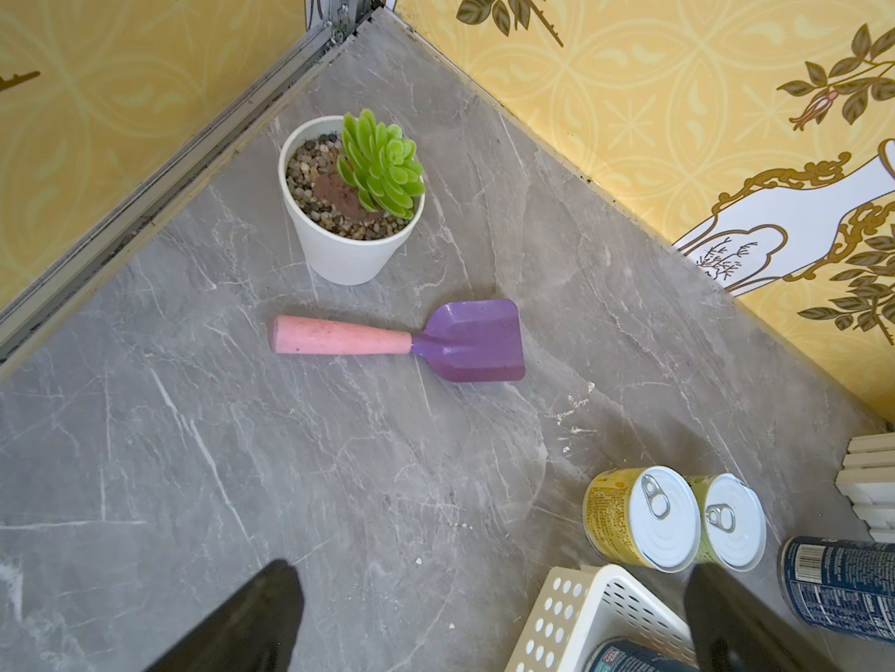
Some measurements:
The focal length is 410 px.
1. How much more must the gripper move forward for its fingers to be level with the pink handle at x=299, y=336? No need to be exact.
The pink handle at x=299, y=336 is 20 cm ahead.
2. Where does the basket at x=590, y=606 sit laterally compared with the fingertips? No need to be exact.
7 cm to the right, more or less.
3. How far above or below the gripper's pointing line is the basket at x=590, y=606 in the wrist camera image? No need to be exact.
Approximately 17 cm down.
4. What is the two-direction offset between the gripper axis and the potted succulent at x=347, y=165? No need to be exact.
Translate 8 cm to the left and 7 cm up.
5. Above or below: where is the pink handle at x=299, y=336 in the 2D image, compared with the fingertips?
The pink handle at x=299, y=336 appears above the fingertips in the 2D image.
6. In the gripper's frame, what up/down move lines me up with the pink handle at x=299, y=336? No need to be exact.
The up/down offset of the pink handle at x=299, y=336 from the tool axis, in the tool frame, is 3 cm down.
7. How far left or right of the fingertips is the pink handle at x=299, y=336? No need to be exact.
About 13 cm to the left.
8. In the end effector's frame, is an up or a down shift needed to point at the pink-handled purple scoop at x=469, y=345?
In gripper coordinates, the vertical direction toward the pink-handled purple scoop at x=469, y=345 is down.
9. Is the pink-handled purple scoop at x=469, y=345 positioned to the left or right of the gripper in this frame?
Left!
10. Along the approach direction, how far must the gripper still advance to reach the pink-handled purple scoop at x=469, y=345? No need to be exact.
Approx. 26 cm.
